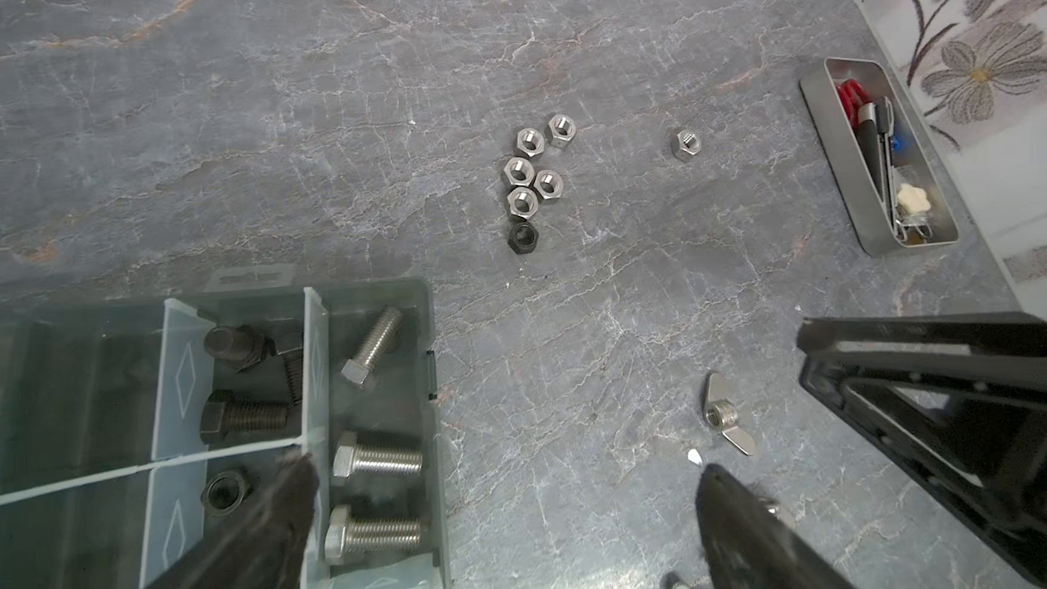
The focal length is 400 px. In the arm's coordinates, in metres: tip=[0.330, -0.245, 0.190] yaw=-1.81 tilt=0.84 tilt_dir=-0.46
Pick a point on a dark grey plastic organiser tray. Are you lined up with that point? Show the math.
Dark grey plastic organiser tray: at (431, 395)
Going straight down, the gripper lands at: (443, 439)
Gap right in the image ≈ -0.007 m
Gap up in the image ≈ 0.022 m
Image right, in the arm's axes = (cos(yaw), sin(yaw)) = (cos(-1.81), sin(-1.81)) = (-0.237, -0.972)
Image up, in the arm's axes = (-sin(yaw), cos(yaw)) = (0.972, -0.237)
Move = gap right × image right + gap up × image up = -0.007 × (-0.237, -0.972) + 0.022 × (0.972, -0.237) = (0.023, 0.002) m
New position = tip + move = (0.330, -0.245) + (0.023, 0.002) = (0.353, -0.243) m
Length of the move = √(0.023² + 0.002²) = 0.023 m
Lined up (within 0.02 m)? 0.023 ≥ 0.02, so no
